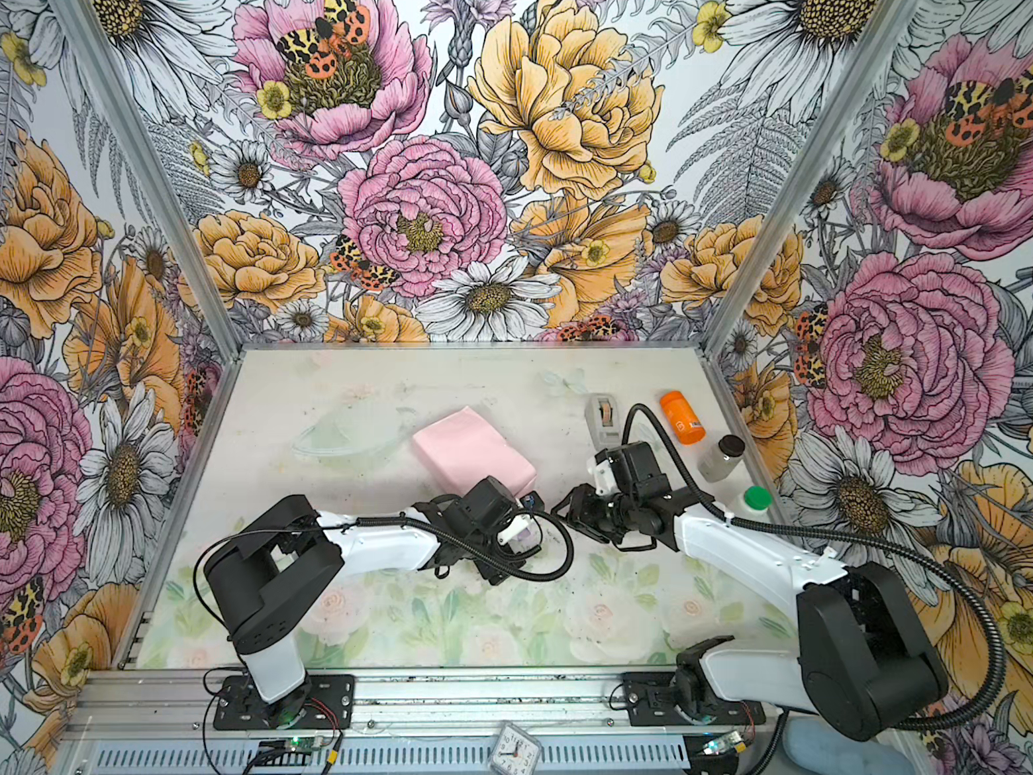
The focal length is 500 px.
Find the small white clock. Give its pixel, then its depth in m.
(513, 751), 0.697 m
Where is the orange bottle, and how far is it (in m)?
(688, 428), 1.032 m
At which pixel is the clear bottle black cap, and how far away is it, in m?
(731, 445), 0.923 m
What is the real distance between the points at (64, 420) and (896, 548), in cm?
101.8
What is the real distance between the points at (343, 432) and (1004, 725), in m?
1.067
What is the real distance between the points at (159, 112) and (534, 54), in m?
0.647
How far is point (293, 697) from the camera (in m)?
0.648
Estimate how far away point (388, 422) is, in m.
1.104
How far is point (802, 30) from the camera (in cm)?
79.1
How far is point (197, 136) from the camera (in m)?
0.905
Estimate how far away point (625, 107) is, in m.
0.878
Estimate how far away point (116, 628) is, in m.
0.852
